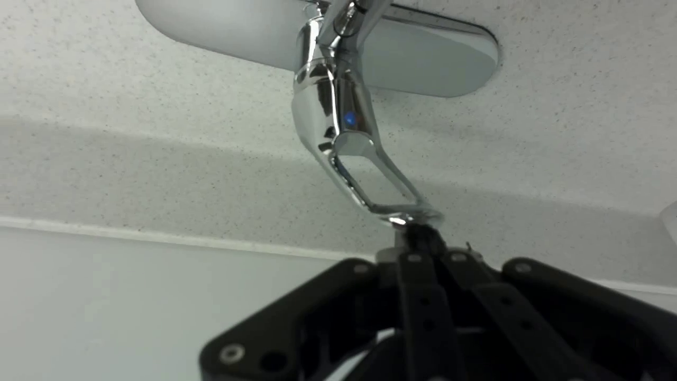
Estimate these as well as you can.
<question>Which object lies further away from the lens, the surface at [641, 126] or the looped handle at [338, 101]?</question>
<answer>the surface at [641, 126]</answer>
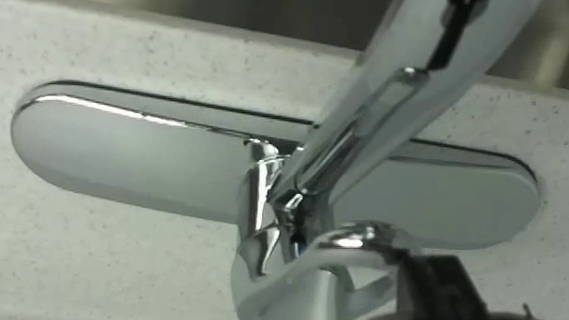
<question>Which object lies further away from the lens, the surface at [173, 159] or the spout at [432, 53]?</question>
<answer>the surface at [173, 159]</answer>
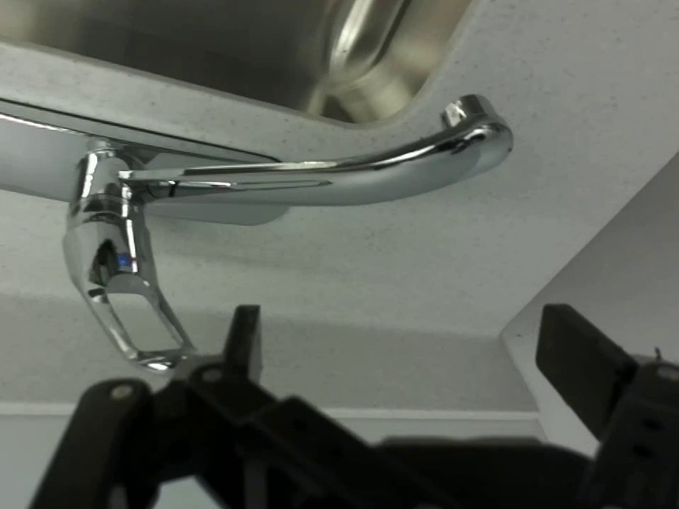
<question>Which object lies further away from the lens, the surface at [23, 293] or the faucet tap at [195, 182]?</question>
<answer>the surface at [23, 293]</answer>
